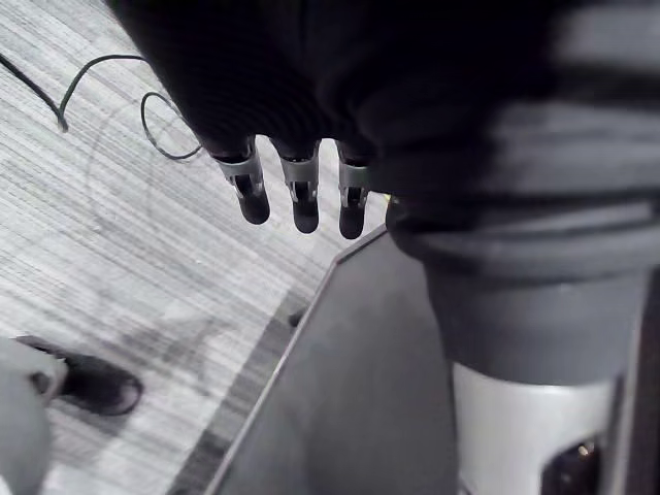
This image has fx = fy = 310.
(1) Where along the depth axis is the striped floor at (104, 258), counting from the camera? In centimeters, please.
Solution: 51.2 cm
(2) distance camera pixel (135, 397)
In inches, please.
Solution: 19.6 in
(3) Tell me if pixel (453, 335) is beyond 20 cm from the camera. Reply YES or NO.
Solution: NO
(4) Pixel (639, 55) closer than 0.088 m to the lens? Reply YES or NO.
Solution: YES
